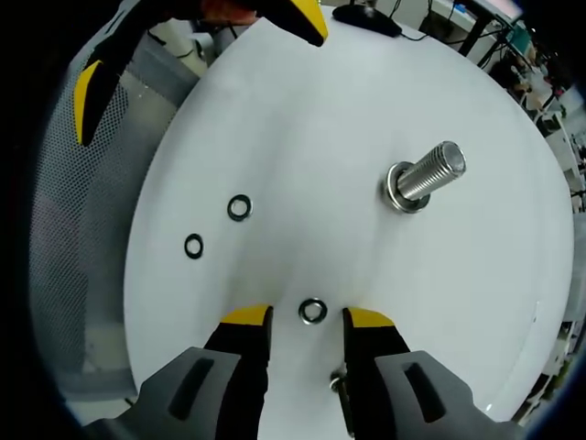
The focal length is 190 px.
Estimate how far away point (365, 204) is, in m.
0.13
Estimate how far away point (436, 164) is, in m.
0.07
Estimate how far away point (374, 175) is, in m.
0.13
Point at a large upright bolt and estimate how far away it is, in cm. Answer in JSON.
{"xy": [428, 173], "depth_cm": 8.2}
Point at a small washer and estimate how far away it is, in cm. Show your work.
Pixel: (313, 311)
Edge pixels: (298, 311), (327, 311)
Apparent size = 327 - 298 = 29 px
Real size: about 1.9 cm
Distance from the camera = focal length * real size / apparent size = 190 * 1.9 / 29 = 12.4 cm
